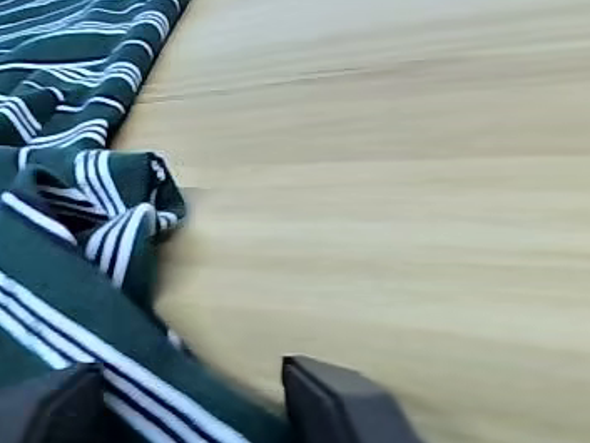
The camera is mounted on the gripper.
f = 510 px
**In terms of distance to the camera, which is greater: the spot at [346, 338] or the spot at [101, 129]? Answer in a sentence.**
Comparing how far the spot at [346, 338] and the spot at [101, 129] are from the camera, the farther is the spot at [101, 129].

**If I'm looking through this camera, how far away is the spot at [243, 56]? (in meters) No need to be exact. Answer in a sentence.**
The range from the camera to the spot at [243, 56] is 0.19 meters.

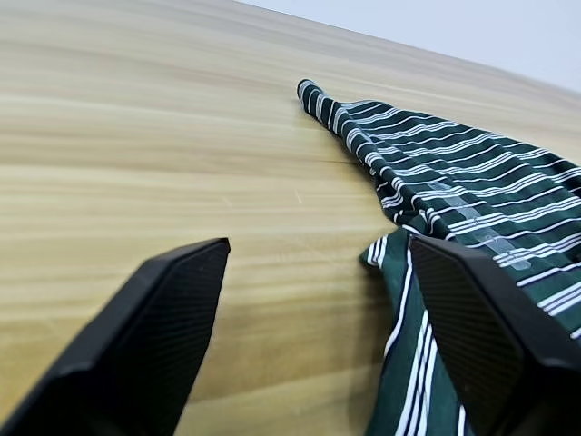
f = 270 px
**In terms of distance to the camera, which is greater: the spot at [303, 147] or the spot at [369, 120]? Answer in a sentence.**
Comparing how far the spot at [303, 147] and the spot at [369, 120] are from the camera, the farther is the spot at [369, 120].

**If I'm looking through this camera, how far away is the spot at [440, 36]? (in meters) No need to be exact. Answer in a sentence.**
The range from the camera to the spot at [440, 36] is 0.63 meters.

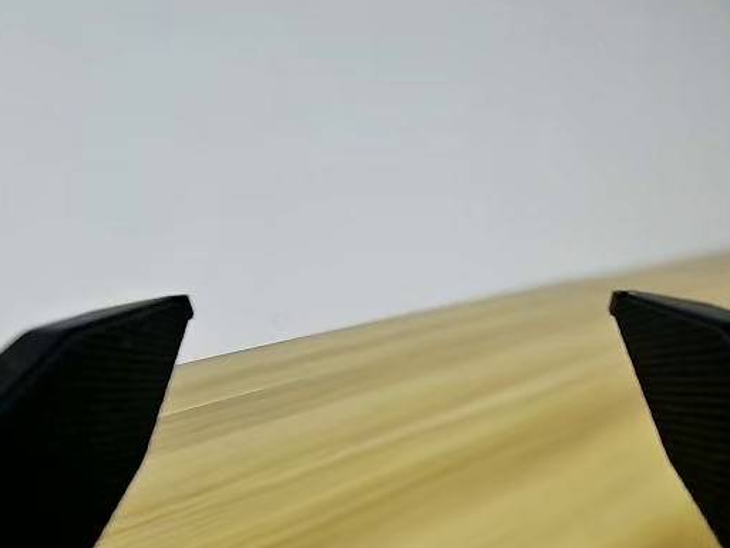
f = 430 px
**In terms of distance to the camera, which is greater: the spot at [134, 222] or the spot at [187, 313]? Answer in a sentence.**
Comparing how far the spot at [134, 222] and the spot at [187, 313] are from the camera, the farther is the spot at [134, 222].

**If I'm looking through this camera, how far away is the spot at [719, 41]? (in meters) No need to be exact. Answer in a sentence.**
The range from the camera to the spot at [719, 41] is 0.98 meters.

